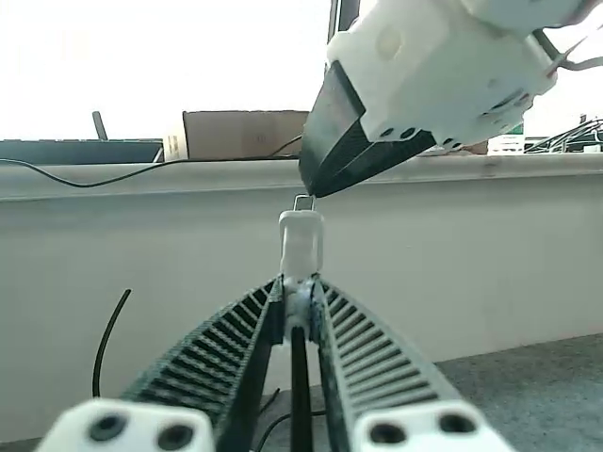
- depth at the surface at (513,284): 23 inches
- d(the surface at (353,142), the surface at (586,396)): 17 inches
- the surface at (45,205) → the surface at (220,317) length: 15 inches
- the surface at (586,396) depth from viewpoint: 17 inches
